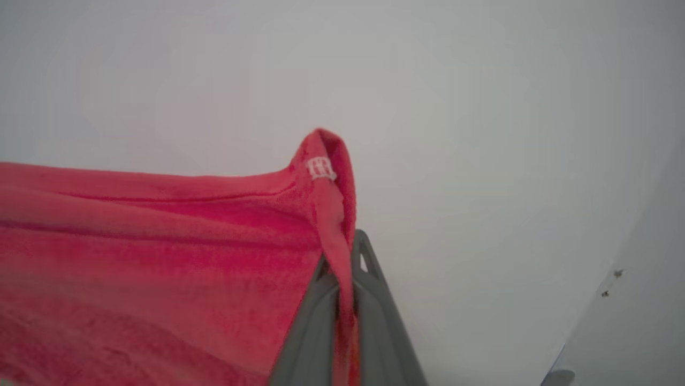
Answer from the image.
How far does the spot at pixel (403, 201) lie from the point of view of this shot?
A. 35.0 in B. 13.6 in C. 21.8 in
B. 13.6 in
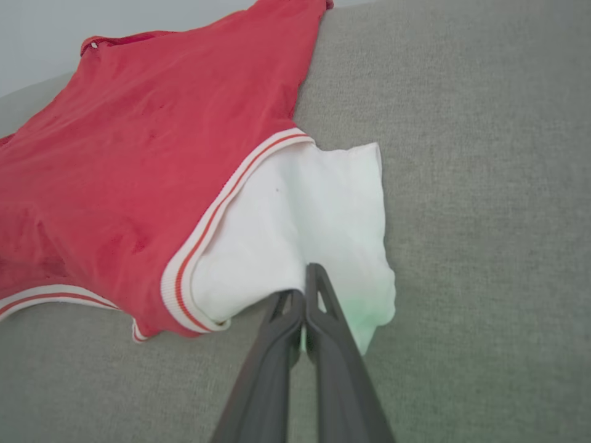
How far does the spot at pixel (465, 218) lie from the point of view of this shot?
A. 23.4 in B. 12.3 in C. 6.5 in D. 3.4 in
C. 6.5 in
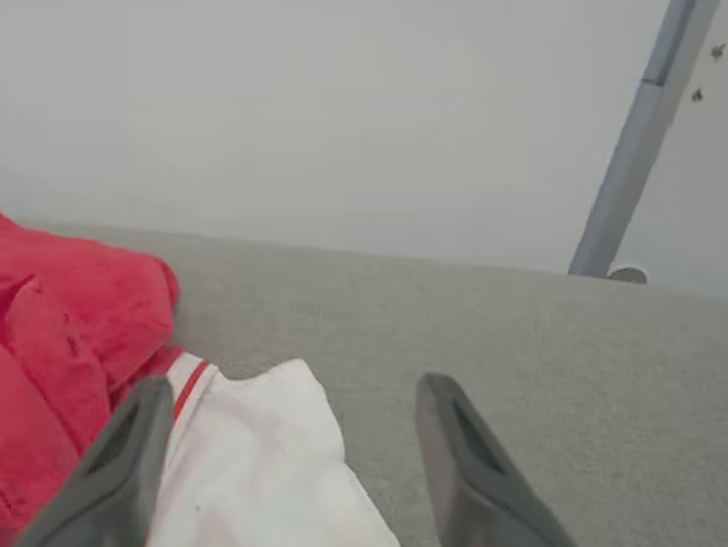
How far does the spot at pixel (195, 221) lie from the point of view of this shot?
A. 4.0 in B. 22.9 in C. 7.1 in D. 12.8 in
B. 22.9 in
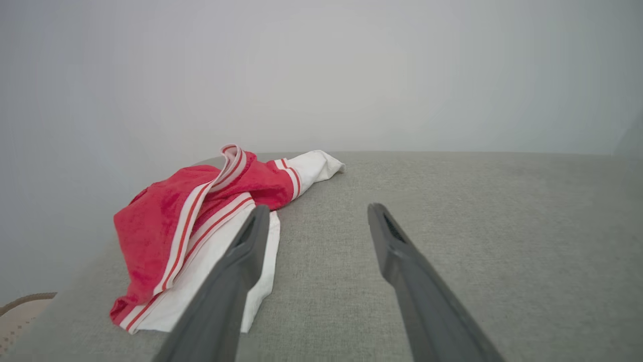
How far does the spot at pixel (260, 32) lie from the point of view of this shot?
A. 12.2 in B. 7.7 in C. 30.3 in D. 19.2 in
D. 19.2 in
